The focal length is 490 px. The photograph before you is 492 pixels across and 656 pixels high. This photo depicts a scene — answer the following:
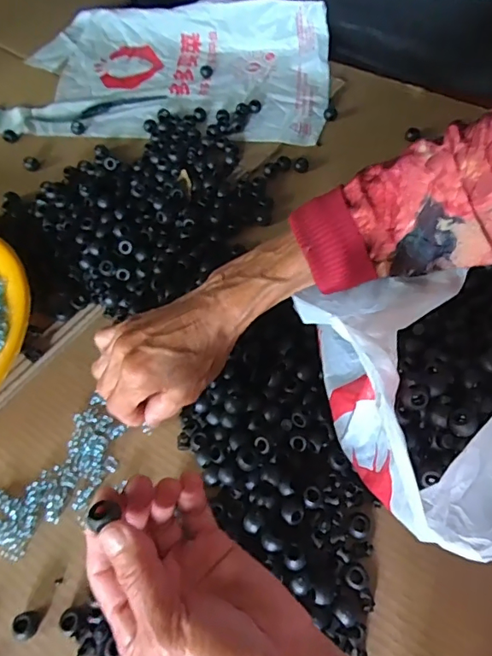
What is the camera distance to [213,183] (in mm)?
497

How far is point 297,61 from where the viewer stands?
0.607 metres

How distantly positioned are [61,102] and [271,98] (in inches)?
10.11

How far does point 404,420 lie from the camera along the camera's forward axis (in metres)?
0.296

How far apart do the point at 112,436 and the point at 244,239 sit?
0.214 metres

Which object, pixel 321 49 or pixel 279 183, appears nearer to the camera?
pixel 279 183

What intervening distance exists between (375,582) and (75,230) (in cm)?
37.2

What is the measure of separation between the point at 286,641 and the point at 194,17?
67.7 centimetres

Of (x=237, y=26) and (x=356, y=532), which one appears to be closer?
(x=356, y=532)

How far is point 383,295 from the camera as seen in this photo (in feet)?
1.111

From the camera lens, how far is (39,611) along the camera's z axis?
33.0cm

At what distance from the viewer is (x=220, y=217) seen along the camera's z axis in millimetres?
478

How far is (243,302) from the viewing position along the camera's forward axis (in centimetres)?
32.7

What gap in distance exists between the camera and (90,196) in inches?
18.88

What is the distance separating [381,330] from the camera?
0.935ft

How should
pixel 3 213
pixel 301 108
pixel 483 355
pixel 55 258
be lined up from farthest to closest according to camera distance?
pixel 301 108 > pixel 3 213 > pixel 55 258 > pixel 483 355

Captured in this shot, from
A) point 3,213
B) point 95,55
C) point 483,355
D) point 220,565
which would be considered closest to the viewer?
point 220,565

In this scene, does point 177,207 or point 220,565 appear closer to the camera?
point 220,565

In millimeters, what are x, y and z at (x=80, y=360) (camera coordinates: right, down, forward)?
(-139, 27, 421)

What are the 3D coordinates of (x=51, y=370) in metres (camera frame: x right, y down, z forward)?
(-0.161, 0.034, 0.414)

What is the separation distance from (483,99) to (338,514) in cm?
49.1

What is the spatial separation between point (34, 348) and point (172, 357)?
0.529 ft

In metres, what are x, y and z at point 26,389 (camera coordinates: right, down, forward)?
(-0.178, 0.049, 0.406)
